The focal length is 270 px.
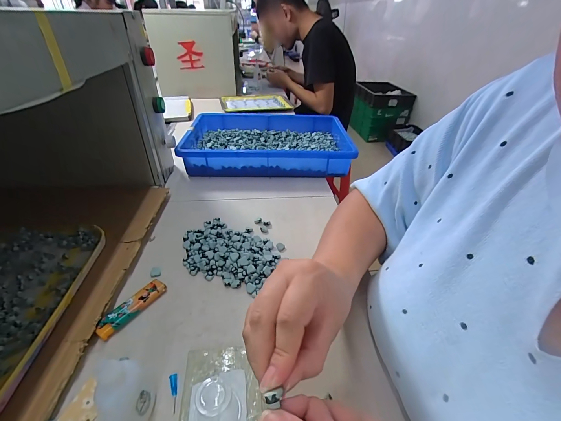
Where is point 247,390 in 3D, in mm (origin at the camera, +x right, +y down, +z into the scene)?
(-29, 161, 238)

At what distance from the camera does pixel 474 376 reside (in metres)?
0.178

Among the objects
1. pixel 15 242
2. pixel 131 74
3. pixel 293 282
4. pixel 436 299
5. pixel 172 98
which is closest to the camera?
pixel 293 282

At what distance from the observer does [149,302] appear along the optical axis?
1.016 ft

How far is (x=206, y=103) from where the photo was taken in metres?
1.131

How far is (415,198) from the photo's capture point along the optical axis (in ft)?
0.990

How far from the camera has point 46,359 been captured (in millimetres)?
248

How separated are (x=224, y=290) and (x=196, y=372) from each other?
3.91 inches

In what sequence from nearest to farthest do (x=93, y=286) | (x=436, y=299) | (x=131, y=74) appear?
(x=436, y=299) < (x=93, y=286) < (x=131, y=74)

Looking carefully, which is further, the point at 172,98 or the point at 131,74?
the point at 172,98

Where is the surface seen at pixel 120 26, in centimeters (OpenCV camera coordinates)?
(-22.0, -25.4, 36.7)

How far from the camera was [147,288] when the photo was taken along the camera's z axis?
0.319 meters

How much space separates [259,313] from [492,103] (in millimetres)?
252

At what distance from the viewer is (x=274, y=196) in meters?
0.515

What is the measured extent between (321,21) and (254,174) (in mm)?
932

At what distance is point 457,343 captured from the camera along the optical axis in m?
0.194

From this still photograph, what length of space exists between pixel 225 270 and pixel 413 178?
0.254m

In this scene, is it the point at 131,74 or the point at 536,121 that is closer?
the point at 536,121

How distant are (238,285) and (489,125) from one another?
0.986 ft

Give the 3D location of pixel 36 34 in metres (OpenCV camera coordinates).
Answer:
(-0.203, -0.146, 0.222)

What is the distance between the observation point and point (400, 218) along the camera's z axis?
0.317 metres

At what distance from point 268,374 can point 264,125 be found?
65.1cm

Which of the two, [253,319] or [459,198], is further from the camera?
[459,198]
